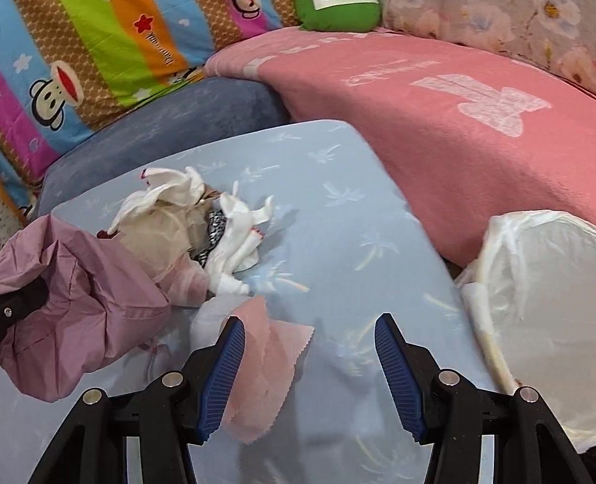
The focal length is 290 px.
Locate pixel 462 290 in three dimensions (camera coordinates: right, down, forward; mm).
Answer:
(129, 38, 199)

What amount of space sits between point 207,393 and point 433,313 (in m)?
0.185

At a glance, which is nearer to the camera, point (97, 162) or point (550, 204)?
point (550, 204)

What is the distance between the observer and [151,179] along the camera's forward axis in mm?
237

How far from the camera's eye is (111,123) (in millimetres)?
773

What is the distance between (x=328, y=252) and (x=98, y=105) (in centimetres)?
92.5

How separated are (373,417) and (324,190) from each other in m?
0.240

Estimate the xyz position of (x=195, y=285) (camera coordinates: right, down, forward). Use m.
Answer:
(-0.085, 0.035, 0.225)

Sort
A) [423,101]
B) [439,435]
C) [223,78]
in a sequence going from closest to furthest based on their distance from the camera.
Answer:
[439,435] < [423,101] < [223,78]

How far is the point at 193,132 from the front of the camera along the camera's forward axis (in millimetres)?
633

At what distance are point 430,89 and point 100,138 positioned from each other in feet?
2.950

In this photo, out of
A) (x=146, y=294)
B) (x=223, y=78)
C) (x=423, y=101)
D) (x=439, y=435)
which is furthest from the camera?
(x=223, y=78)

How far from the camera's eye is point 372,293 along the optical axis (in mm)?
225

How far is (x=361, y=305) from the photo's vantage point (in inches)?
8.65

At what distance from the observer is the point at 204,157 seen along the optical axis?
1.401 feet

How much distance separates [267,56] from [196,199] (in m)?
0.657

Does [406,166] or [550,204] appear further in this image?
[406,166]

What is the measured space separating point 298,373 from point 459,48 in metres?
0.993

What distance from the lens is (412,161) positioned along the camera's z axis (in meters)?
0.412

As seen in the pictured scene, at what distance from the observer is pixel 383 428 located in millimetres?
153

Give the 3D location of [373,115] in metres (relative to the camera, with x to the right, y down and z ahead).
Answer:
(0.121, -0.208, 0.428)

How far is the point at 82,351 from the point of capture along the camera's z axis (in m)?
0.134

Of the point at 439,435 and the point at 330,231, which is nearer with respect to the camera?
the point at 439,435
